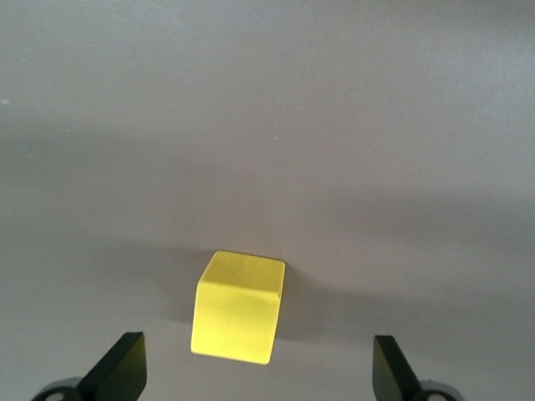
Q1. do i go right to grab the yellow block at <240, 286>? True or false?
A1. false

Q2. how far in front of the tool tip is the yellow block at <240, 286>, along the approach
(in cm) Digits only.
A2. 6.6

